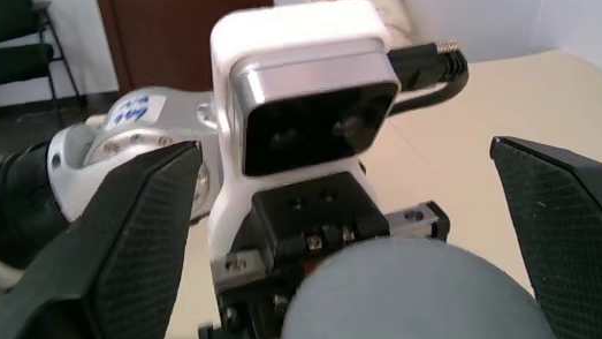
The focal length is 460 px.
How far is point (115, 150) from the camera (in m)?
0.204
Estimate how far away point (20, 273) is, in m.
0.218
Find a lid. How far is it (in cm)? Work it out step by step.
Pixel: (412, 324)
Opposite edges: (286, 321), (546, 321)
Apparent size = 546 - 286 = 260 px
True size ≈ 4.3 cm
Depth = focal length · true size / apparent size = 460 · 4.3 / 260 = 7.6 cm
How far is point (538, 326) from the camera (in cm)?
7.4
